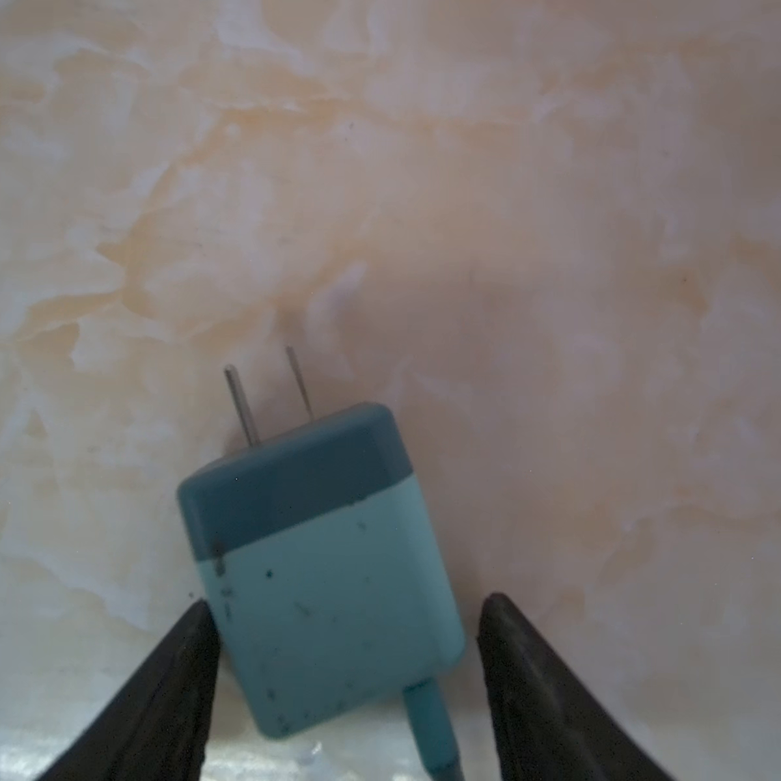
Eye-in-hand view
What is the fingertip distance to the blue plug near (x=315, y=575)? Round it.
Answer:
Approx. 3 centimeters
